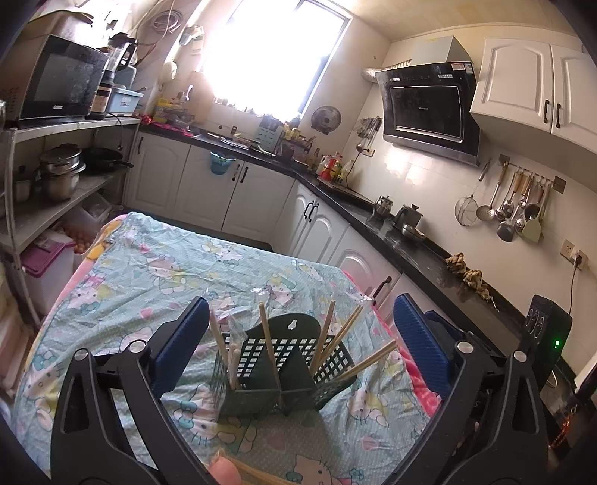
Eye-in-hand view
**Question:** Relative to the camera, is the point at <127, 334> farther off than the point at <394, 149>? Answer in JSON.
**Answer:** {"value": false}

**Question:** Answer this for the image: the point at <257, 77> closer to the camera than the point at <119, 180>? Answer in JSON.
**Answer:** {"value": false}

**Question:** Next, the distance between the point at <350, 182> and the point at <259, 356>. (in meters) Roughly is fine. Answer in JSON.
**Answer:** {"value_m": 1.94}

**Question:** The point at <350, 182> — depth? (in meters) Roughly is fine. Answer in JSON.
**Answer:** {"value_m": 2.02}

**Question:** What's the depth to the point at <259, 356>? (in meters) Roughly is fine. Answer in JSON.
**Answer:** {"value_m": 0.26}

**Question:** In this picture, how far from the camera is the point at <432, 286>? (in meters) Roughly is fine. Answer in JSON.
**Answer:** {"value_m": 0.57}

**Question:** Not the pixel distance, the real one: how far is the point at <127, 334> from the point at <394, 149>? (in meters) Roughly is fine. Answer in JSON.
**Answer:** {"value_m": 1.89}

